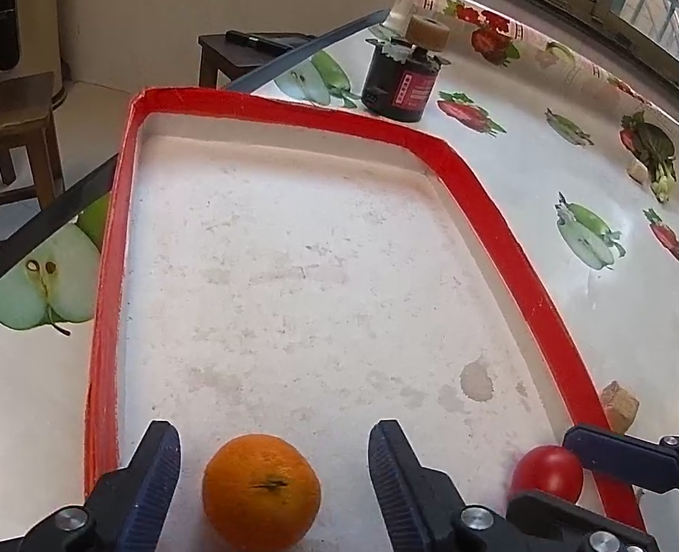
Q: Now determine: the orange at (x=261, y=492) or the red tomato at (x=547, y=473), which is farther from the camera?
A: red tomato
Q: what depth is the black canister at (x=402, y=80) at
(in cm) Leave out the unit.
A: 34.8
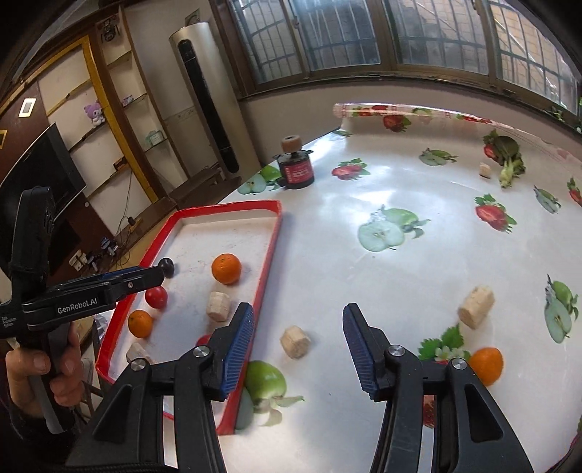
Q: Now determine: the red-rimmed white tray at (x=271, y=247) or the beige chunk at (x=295, y=342), which is farther from the camera?
A: red-rimmed white tray
Q: what depth is the red tomato at (x=156, y=297) at
(in cm) Leave out the unit.
A: 24.1
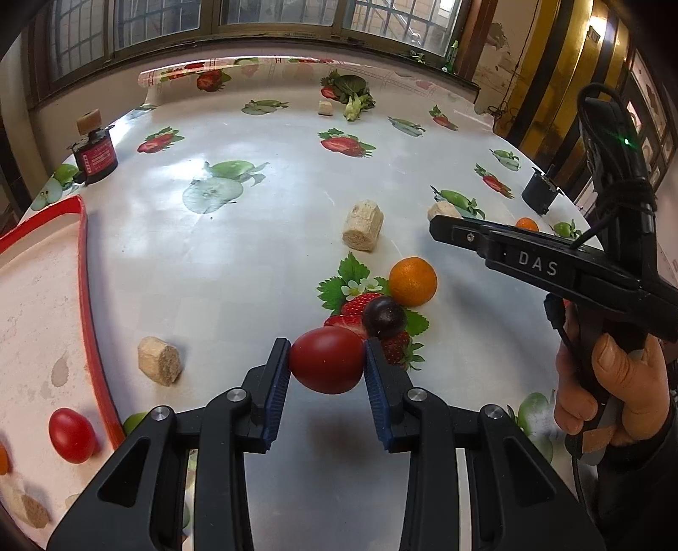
Q: Now determine: the tomato at (x=327, y=360) or the plum at (x=383, y=316), which is farther from the camera?
A: plum
Q: what depth is the spot at pixel (x=356, y=282) at
(in cm) Leave out the unit.
A: 18.9
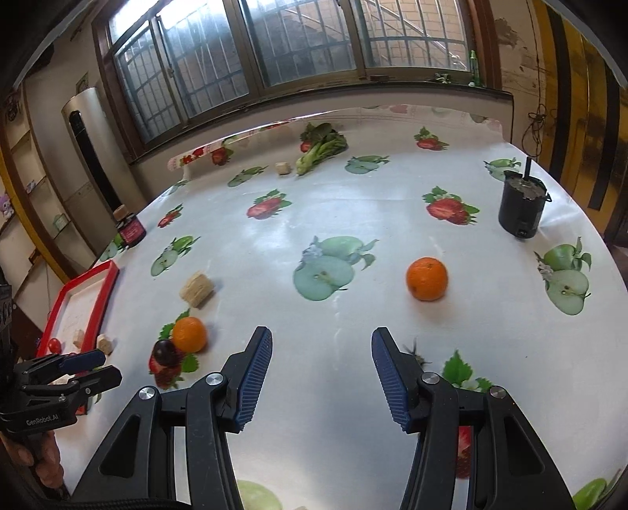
Q: Now determine: the black cup at (x=522, y=211) or the spot at pixel (x=402, y=135), which is farther from the camera?
A: spot at pixel (x=402, y=135)
Q: what depth is the plum at (x=164, y=350) at
(in cm) Leave out the unit.
A: 18.8
